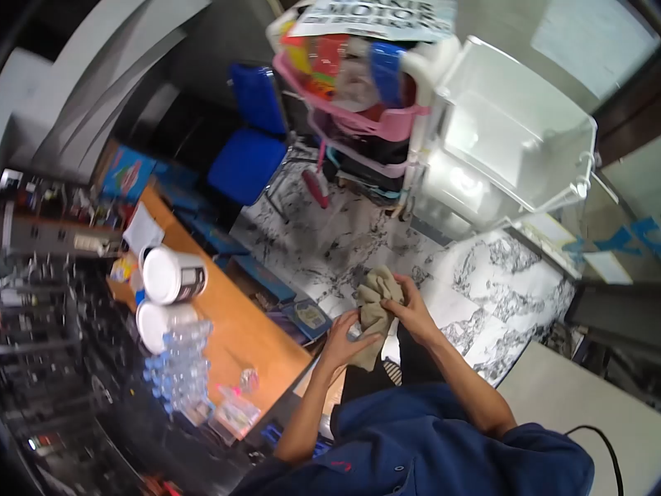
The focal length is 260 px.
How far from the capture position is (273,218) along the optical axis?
176.2cm

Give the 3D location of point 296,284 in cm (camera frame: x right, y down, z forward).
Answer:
(-23.5, 25.2, 172.9)

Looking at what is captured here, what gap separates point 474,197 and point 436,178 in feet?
0.525

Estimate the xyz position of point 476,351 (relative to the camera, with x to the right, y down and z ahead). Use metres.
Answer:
(0.966, 0.692, 1.399)

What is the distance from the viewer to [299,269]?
67.79 inches

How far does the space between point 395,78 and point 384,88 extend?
1.86 inches

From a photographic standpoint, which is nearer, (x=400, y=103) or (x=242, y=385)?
(x=400, y=103)

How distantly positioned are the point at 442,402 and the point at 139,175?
2.032m

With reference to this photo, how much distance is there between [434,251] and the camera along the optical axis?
149.2 centimetres

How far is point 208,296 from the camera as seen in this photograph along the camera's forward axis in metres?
0.921

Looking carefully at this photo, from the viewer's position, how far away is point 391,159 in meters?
0.795

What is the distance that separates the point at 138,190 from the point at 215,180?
2.155 feet

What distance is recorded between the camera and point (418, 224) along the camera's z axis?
1.468 metres

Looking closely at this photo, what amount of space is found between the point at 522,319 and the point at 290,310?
5.134 ft

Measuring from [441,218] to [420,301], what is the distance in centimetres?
75.5

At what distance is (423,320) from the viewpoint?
47.0 centimetres

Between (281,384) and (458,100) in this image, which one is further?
(281,384)

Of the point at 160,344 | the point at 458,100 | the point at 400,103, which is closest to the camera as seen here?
the point at 400,103

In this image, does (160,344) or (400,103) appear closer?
(400,103)

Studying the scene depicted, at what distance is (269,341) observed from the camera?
840mm

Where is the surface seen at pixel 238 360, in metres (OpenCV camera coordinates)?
(-0.368, 0.440, 0.891)

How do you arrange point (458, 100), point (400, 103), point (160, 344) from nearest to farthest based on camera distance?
point (400, 103) < point (458, 100) < point (160, 344)

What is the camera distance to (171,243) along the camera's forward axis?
1008mm
